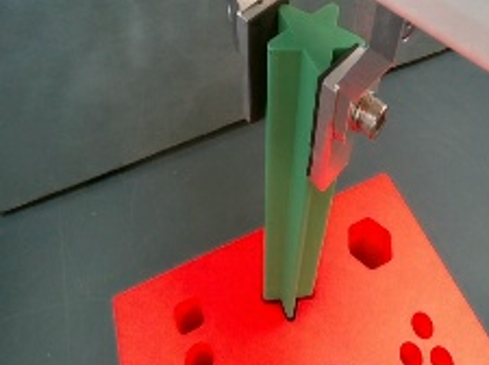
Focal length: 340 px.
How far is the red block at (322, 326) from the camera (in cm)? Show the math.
True span ~ 24.5 cm
Endpoints: (118, 326), (481, 326)
Apparent span = 481 - 118 = 363 px
Distance from the camera = focal length * true span / apparent span = 340 * 24.5 / 363 = 22.9 cm
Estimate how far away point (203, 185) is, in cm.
34.5
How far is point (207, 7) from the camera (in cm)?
35.1
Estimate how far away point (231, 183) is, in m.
0.347
